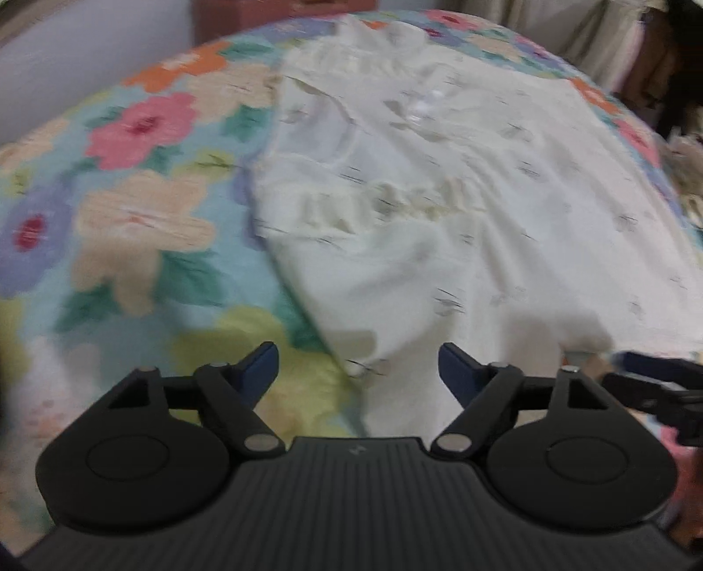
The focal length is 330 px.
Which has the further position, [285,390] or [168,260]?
[168,260]

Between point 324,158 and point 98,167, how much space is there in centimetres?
27.1

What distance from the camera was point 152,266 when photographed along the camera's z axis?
0.216m

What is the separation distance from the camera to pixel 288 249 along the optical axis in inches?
8.81

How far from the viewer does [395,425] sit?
16.4 cm

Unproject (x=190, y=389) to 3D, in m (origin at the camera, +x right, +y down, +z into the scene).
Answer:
(-0.050, 0.035, 0.085)

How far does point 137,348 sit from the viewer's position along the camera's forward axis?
19.6 cm

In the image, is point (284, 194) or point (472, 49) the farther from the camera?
point (472, 49)

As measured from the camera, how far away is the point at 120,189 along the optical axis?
26.4 cm

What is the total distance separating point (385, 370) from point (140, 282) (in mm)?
191

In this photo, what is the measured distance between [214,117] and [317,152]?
0.153m

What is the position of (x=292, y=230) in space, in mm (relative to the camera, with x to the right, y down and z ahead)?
(-47, -31, 236)

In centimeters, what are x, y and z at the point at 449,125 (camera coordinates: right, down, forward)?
(10.5, -16.5, 33.2)

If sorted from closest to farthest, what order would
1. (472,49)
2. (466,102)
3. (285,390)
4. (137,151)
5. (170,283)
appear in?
1. (285,390)
2. (170,283)
3. (137,151)
4. (466,102)
5. (472,49)

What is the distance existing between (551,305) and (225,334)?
0.797ft

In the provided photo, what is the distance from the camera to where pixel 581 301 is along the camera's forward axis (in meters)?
0.238

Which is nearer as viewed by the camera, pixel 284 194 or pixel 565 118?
pixel 284 194

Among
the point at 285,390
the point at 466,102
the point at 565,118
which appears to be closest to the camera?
the point at 285,390

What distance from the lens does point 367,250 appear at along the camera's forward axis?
0.783 ft

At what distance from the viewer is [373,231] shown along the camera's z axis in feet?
0.827

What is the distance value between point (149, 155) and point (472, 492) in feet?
1.293

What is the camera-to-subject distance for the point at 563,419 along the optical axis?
0.197ft

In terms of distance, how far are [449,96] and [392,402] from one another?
36.6 centimetres
